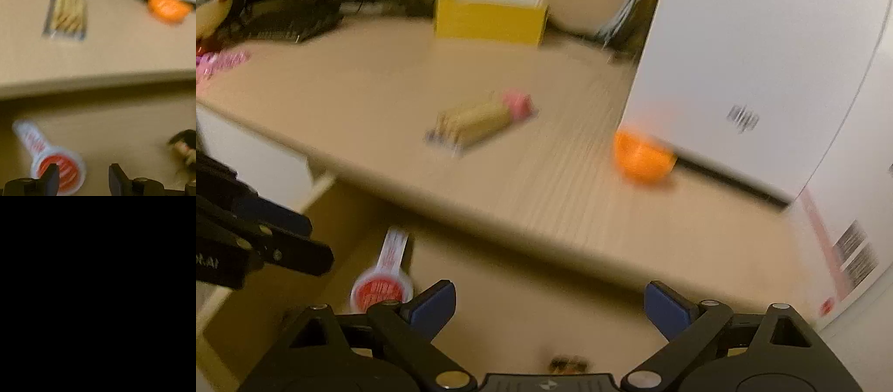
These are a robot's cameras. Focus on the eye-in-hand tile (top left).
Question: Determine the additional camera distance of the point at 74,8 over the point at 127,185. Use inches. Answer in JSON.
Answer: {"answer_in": 5.9}

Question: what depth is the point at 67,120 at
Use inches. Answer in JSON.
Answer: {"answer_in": 12.8}

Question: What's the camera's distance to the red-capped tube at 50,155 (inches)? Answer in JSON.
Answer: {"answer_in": 10.9}

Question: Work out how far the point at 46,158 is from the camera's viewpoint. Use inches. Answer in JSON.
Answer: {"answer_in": 10.8}

